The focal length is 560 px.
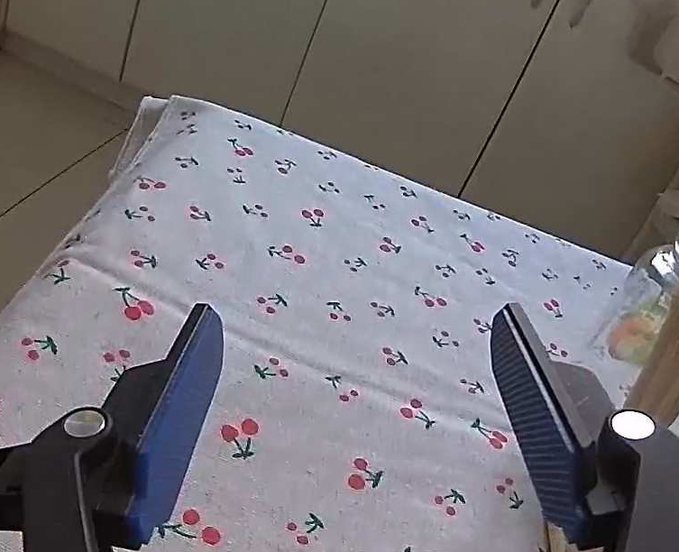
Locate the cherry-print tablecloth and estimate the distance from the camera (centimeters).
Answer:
[320, 308], 25.9 centimeters

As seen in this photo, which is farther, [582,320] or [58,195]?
[58,195]

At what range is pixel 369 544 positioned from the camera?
0.572ft

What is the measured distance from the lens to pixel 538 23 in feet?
2.716

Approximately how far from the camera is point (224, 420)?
192 mm

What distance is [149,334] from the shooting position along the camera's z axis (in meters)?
0.205

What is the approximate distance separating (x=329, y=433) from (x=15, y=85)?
1.181m

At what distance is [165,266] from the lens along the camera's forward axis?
23.5cm

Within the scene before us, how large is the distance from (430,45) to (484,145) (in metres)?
0.211

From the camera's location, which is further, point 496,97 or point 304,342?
point 496,97

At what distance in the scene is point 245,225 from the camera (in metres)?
0.281

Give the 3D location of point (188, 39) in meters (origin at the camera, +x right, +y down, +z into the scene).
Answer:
(-0.299, -0.452, 0.987)

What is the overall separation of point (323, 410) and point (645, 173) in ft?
3.069

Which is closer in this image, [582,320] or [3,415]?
[3,415]

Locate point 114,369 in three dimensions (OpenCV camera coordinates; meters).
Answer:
(-0.080, 0.036, 0.188)

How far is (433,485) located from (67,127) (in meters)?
1.057

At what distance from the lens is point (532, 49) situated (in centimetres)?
85.6

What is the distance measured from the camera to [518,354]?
102 mm
